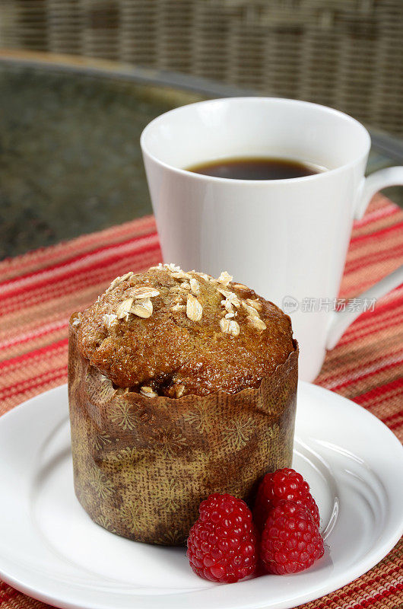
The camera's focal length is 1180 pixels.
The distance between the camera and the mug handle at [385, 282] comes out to 46 centimeters.
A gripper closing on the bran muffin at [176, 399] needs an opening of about 7 centimeters.
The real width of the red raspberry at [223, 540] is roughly 2 centimeters.
